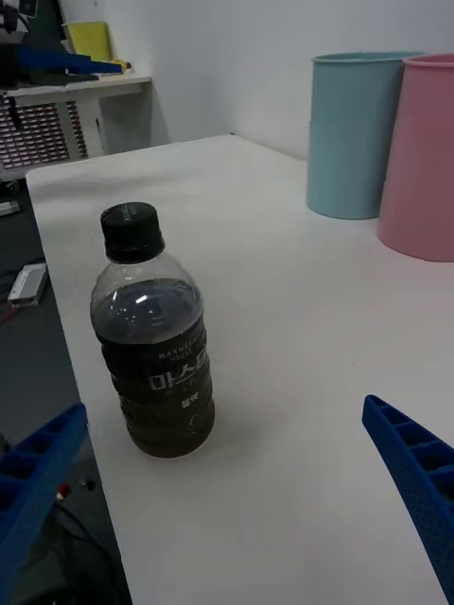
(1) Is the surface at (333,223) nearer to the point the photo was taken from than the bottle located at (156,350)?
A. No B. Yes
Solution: A
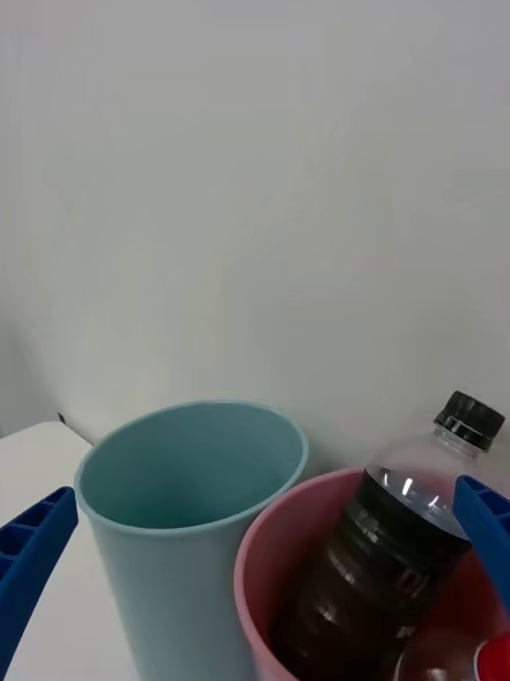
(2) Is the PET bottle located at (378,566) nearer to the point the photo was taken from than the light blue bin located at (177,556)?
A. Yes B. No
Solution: A
